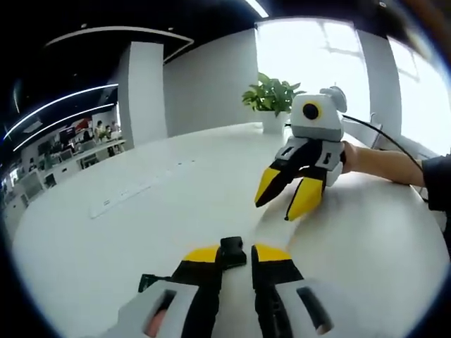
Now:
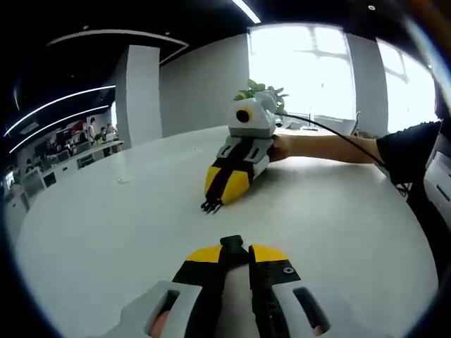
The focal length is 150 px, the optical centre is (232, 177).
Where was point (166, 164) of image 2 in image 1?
[152, 186]
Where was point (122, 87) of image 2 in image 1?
[125, 86]
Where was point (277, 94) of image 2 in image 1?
[293, 91]
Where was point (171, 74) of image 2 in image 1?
[176, 71]
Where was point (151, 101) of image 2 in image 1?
[155, 99]
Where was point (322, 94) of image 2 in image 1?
hidden
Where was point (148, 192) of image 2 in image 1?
[116, 247]
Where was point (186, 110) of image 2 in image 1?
[192, 108]
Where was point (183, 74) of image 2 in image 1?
[188, 72]
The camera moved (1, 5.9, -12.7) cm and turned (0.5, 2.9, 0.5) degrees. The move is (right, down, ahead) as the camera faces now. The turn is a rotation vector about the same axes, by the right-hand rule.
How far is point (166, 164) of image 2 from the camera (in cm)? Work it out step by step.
Same point in image 1: (152, 186)
Lens distortion: too large to triangulate
Depth by eye ≈ 39.9 cm
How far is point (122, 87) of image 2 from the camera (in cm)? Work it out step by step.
Same point in image 1: (125, 86)
Lens distortion: too large to triangulate
Depth by eye ≈ 172.5 cm
